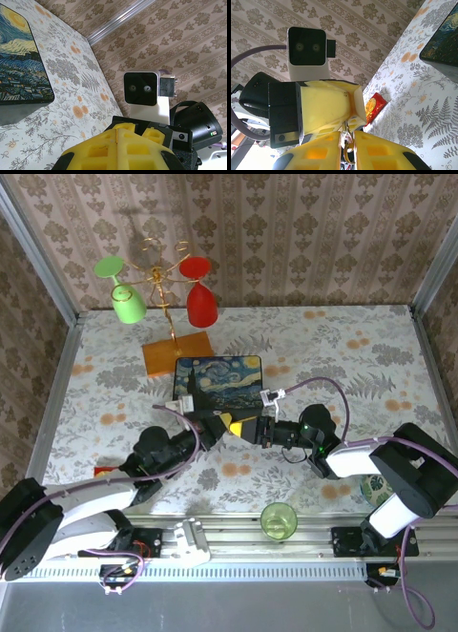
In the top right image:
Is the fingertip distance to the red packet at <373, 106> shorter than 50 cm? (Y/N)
Y
